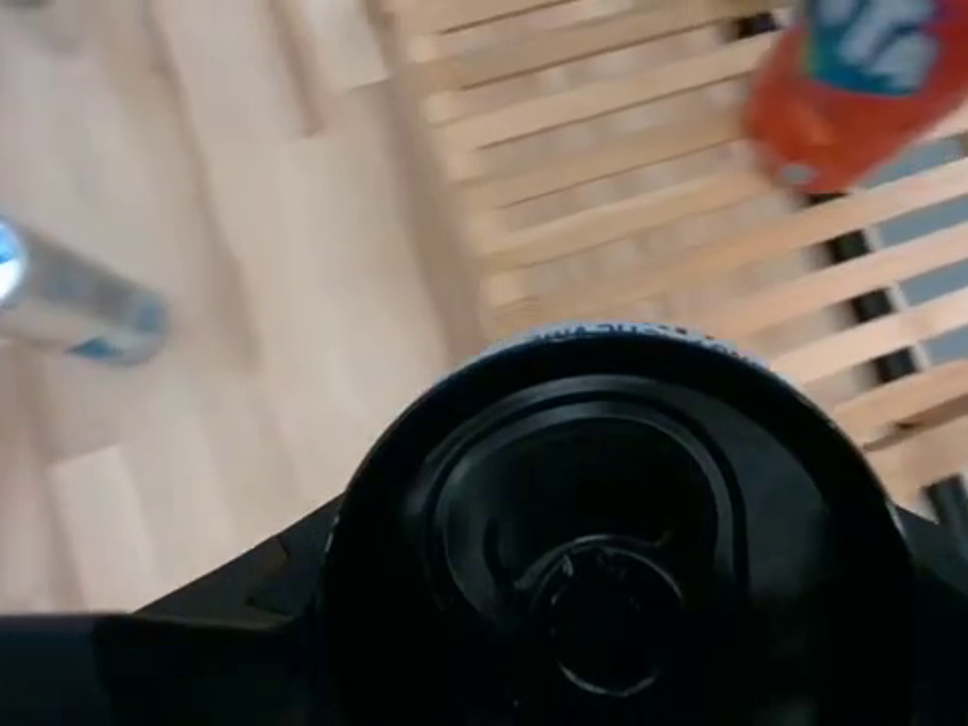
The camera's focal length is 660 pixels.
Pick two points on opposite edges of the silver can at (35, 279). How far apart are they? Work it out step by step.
Actual size ~ 4.7 cm
Edges: (20, 340), (45, 240)
Size in pixels = sqrt((45 - 20)**2 + (340 - 240)**2) = 103 px
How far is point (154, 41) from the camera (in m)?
0.433
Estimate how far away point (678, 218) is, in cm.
27.1
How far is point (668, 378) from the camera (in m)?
0.077
